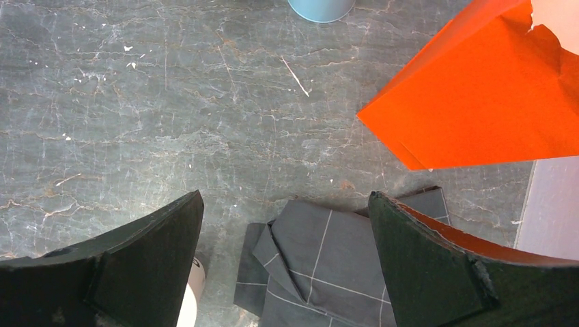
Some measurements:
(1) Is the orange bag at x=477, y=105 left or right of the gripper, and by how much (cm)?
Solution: Right 15.2 cm.
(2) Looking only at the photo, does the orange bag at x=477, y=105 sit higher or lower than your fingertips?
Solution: Higher.
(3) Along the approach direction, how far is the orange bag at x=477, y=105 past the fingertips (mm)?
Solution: 101 mm.
